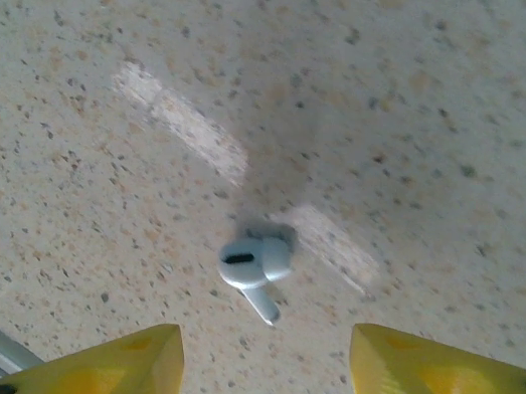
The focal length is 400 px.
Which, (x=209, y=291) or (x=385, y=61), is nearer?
(x=385, y=61)

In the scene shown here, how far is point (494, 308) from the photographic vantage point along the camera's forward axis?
0.117 m

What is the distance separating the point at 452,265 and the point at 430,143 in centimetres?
3.8

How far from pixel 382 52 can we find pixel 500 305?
81 mm

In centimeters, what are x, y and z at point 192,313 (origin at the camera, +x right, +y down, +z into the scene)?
(-2.6, 4.4, 14.8)

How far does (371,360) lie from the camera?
0.076m

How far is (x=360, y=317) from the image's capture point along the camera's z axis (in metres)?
0.130

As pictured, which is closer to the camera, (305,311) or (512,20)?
(512,20)

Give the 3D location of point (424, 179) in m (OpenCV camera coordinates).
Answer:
(0.044, -0.005, 0.107)

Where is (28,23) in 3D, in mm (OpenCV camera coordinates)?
(-71, -52, 117)

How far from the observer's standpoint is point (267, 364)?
14.9 centimetres

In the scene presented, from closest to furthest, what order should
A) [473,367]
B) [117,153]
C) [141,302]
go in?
1. [473,367]
2. [117,153]
3. [141,302]

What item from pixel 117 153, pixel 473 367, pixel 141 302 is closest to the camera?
pixel 473 367

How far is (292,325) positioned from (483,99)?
0.092m

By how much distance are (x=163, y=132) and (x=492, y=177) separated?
0.306ft

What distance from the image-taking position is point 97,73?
118 mm

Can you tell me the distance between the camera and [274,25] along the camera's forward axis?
0.100m

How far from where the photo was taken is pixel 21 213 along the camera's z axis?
15.0cm

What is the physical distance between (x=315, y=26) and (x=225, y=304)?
0.315ft

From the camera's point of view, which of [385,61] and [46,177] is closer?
[385,61]

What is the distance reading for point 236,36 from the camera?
104 mm

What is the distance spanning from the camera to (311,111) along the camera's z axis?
107 millimetres

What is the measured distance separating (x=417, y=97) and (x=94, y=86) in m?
0.094
